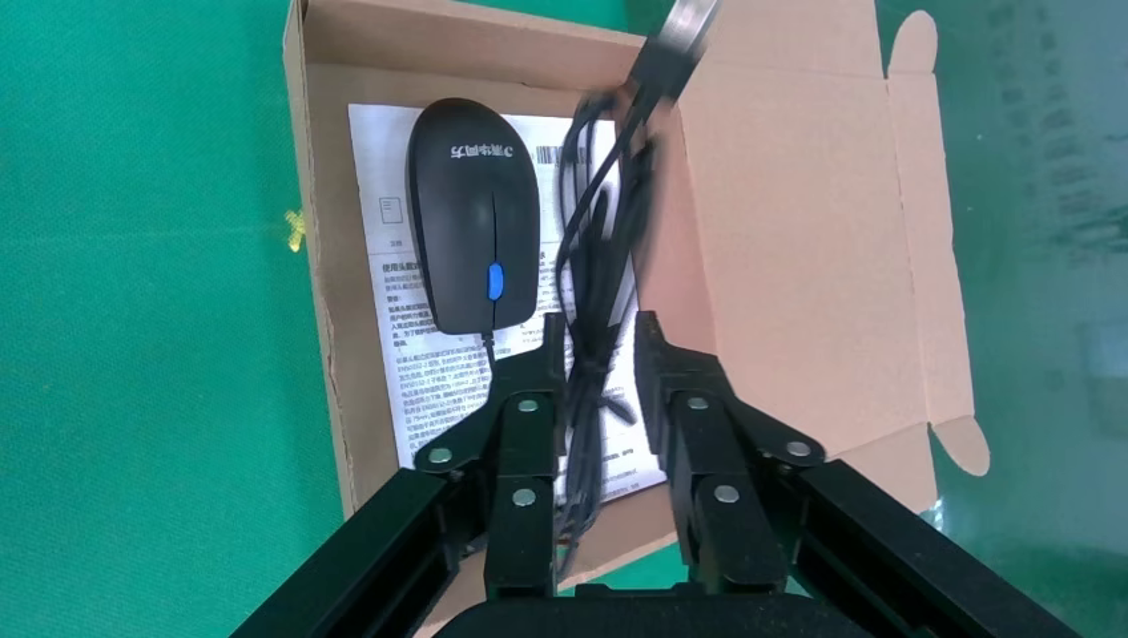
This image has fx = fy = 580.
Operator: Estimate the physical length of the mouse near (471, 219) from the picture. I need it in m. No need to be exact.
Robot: 0.10 m
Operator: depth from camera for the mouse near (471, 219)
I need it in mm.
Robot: 241 mm
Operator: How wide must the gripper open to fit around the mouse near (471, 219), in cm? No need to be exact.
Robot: 6 cm
